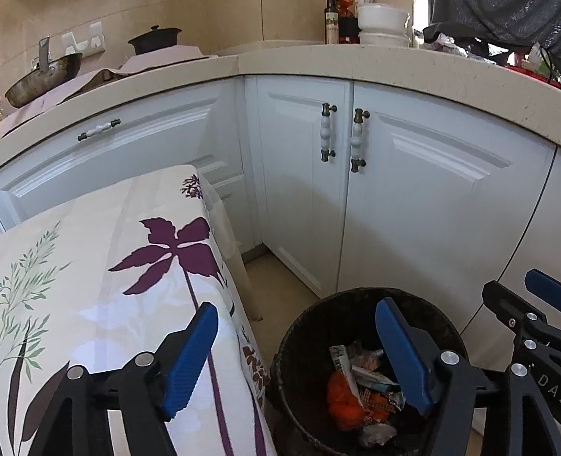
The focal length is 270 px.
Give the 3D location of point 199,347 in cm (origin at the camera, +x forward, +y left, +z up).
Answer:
(9.3, 3.2, -4.6)

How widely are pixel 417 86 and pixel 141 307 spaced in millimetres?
398

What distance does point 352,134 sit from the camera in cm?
42.2

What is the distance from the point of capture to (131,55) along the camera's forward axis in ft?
2.712

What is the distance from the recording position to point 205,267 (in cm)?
21.5

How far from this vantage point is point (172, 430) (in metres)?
0.107

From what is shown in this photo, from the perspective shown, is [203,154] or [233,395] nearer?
[233,395]

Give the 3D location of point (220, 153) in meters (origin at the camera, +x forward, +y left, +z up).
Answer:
(0.764, 0.181, 0.224)

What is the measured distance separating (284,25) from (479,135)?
0.751 metres

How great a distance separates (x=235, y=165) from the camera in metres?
0.816

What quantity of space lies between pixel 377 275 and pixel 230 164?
0.542 meters

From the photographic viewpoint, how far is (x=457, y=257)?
35.8 cm

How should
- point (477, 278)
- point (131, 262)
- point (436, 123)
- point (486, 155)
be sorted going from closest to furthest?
point (131, 262) < point (486, 155) < point (436, 123) < point (477, 278)

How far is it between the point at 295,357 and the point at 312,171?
409mm

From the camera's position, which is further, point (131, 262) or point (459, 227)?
point (459, 227)

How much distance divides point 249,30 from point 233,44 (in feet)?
0.473

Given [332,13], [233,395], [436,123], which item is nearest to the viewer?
[233,395]

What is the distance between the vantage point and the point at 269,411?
0.297 metres

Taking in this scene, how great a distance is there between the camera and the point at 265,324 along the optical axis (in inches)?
31.57

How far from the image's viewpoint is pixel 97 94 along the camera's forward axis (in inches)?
17.89

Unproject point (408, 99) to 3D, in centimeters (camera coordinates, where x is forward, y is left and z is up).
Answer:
(32.7, -18.7, 19.5)

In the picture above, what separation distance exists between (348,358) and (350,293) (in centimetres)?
12.9

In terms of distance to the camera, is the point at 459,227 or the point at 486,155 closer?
the point at 486,155
